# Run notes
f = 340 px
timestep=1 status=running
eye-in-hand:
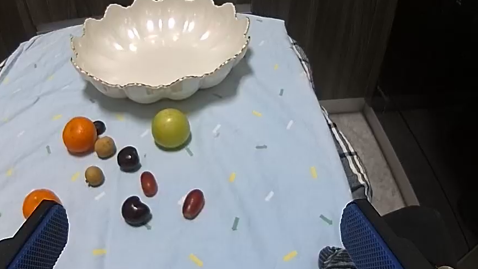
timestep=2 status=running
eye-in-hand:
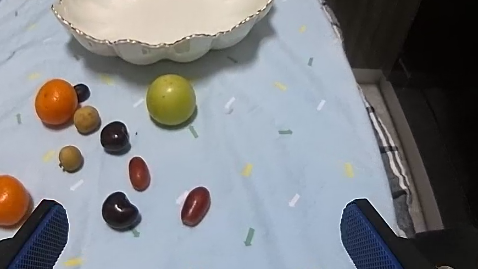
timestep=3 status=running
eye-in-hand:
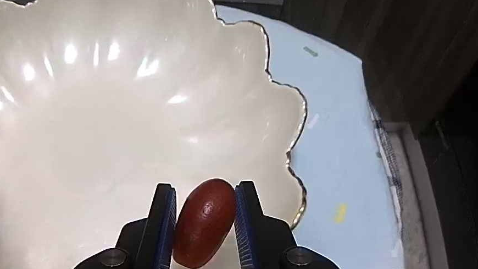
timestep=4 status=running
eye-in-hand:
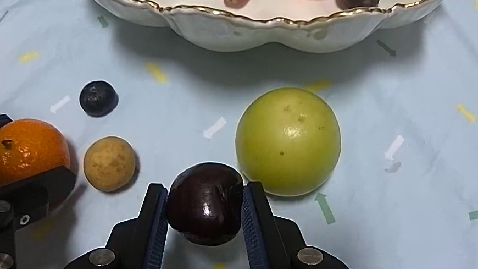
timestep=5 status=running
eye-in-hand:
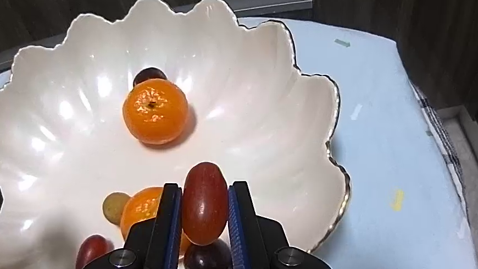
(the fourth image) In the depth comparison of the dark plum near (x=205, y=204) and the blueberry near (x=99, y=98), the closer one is the dark plum.
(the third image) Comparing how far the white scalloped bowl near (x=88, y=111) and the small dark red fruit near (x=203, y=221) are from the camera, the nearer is the small dark red fruit.
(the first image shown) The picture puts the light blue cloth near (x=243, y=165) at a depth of 39.4 cm.
